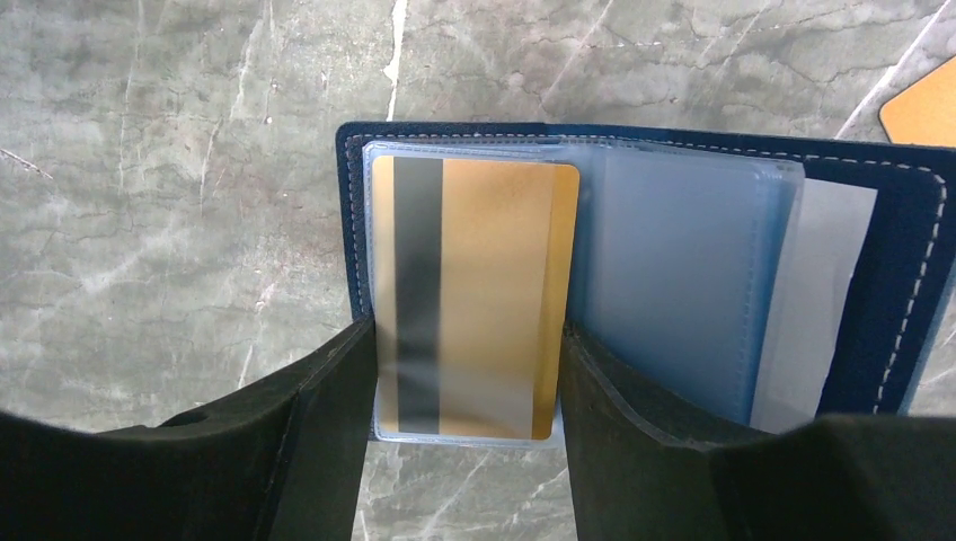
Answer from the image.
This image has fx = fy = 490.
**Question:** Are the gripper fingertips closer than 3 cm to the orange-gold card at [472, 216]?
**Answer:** no

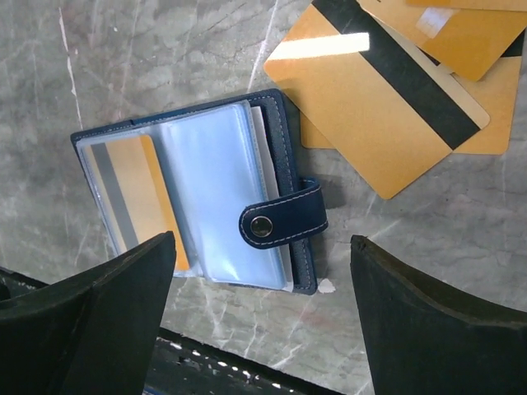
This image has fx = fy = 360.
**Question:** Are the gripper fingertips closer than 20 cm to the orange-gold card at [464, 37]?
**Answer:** yes

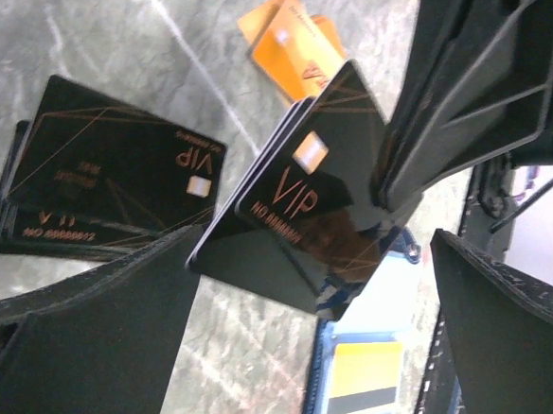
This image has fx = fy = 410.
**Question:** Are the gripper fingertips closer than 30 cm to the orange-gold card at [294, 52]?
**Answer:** yes

